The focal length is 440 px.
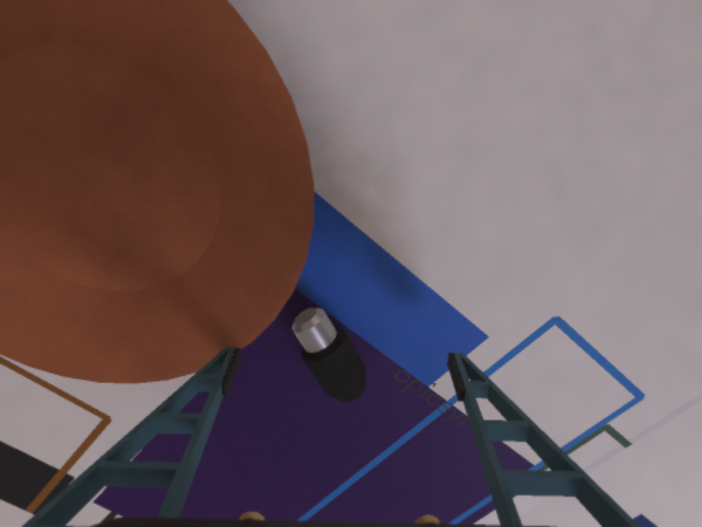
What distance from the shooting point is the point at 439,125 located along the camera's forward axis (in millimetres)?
143

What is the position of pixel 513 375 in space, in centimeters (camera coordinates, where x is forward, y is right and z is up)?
(18.7, 7.0, -4.8)

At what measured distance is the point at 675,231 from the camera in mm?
160

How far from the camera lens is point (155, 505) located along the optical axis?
0.221 meters

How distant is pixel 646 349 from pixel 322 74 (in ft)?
0.554

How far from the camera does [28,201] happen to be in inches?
5.87

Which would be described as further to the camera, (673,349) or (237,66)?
(673,349)

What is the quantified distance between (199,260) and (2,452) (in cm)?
14.8

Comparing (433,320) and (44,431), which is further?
(44,431)

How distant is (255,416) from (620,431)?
16.8cm

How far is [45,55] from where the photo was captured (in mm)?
130

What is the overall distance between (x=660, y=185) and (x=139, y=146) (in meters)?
0.177

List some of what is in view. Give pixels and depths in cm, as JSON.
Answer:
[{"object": "plate", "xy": [143, 187], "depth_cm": 14.7}, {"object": "plug", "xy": [331, 356], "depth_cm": 15.9}]

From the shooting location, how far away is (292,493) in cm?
21.8

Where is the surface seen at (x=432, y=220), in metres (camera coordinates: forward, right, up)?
(0.157, 0.029, 0.016)

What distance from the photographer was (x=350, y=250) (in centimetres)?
16.2

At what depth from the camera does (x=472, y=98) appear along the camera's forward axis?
0.458 ft

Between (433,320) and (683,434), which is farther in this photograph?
(683,434)
